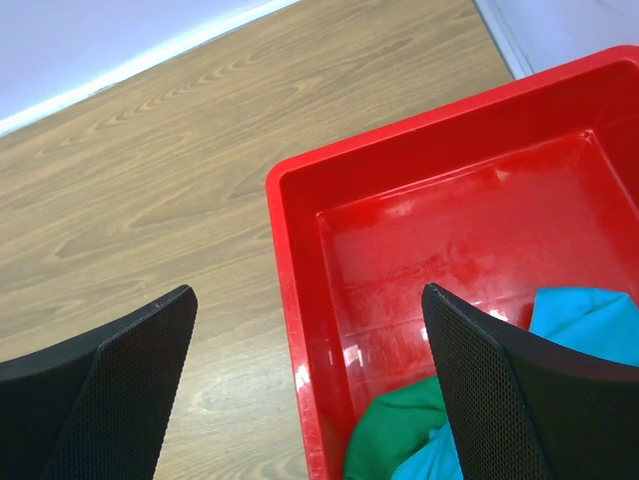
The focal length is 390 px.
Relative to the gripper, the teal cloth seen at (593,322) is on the right.
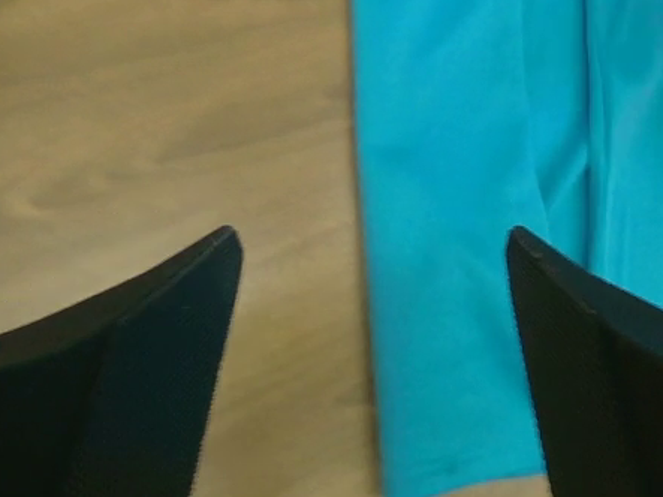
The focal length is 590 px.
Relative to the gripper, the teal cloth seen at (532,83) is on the right.
